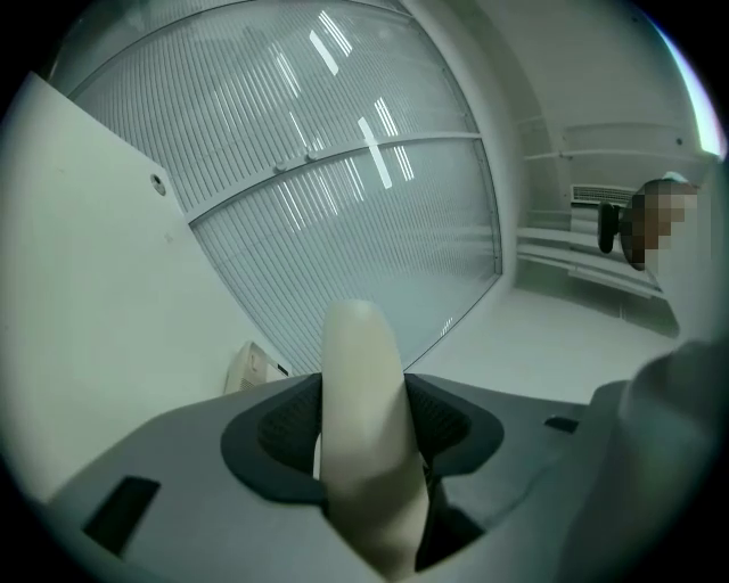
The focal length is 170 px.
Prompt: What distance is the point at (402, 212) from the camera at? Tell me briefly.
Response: I'd say 704 millimeters.

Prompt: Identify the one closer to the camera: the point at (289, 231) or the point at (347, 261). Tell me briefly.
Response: the point at (289, 231)

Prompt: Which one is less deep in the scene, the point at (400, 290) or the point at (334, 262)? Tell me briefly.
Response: The point at (334, 262), by the look of it.

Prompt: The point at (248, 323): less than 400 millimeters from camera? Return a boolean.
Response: False

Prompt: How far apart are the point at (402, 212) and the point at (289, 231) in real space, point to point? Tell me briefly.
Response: approx 474 millimeters

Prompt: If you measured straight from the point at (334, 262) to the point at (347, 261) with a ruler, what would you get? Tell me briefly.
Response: ~55 millimeters

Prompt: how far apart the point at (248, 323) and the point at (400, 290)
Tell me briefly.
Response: About 632 millimeters apart.

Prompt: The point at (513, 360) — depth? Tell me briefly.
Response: Around 785 millimeters.

